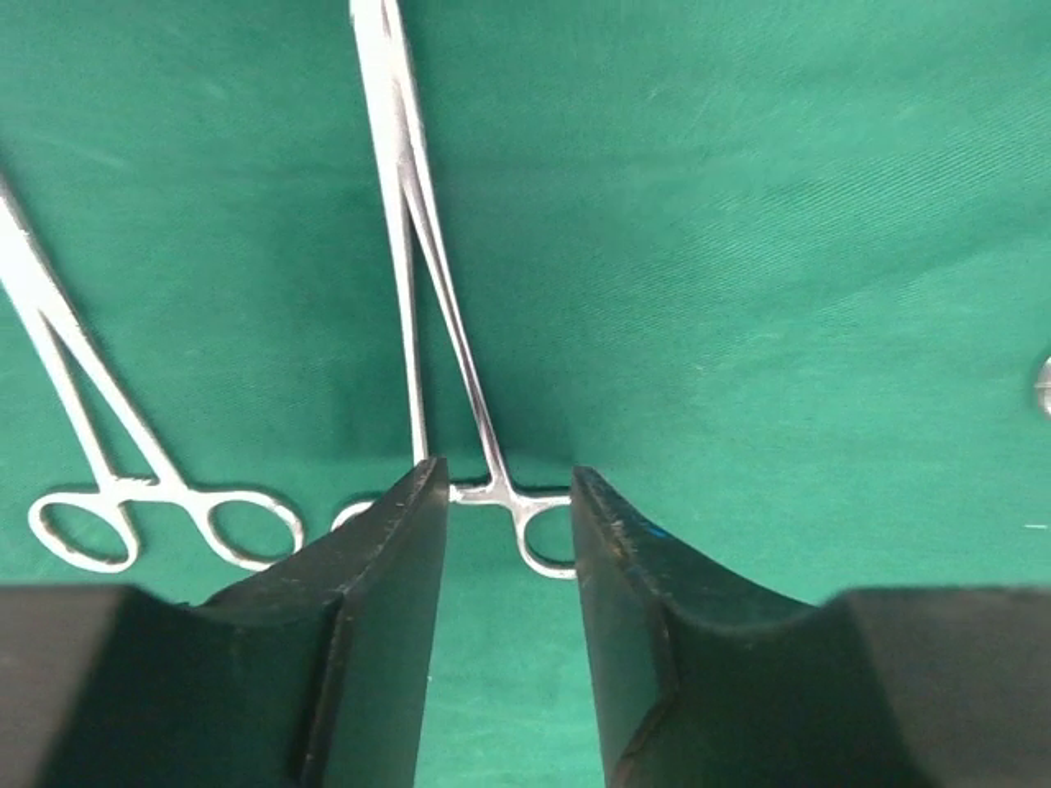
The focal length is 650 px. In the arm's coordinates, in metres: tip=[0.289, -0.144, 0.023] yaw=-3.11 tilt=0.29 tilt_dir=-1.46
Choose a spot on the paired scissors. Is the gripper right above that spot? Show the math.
Paired scissors: pixel (27, 278)
Spot straight below the gripper: (507, 459)
Offset right in the picture ≈ -0.099 m
Offset up in the picture ≈ 0.046 m
Picture right, in the arm's axes = (cos(yaw), sin(yaw)) = (cos(-3.11), sin(-3.11)) = (-1.000, -0.032)
Picture up, in the arm's axes = (-sin(yaw), cos(yaw)) = (0.032, -1.000)
Move = offset right × picture right + offset up × picture up = -0.099 × (-1.000, -0.032) + 0.046 × (0.032, -1.000) = (0.100, -0.043) m
New position = tip + move = (0.289, -0.144) + (0.100, -0.043) = (0.389, -0.187) m
Length of the move = √(0.100² + (-0.043)²) = 0.109 m
Lined up (within 0.02 m)? 0.109 ≥ 0.02, so no
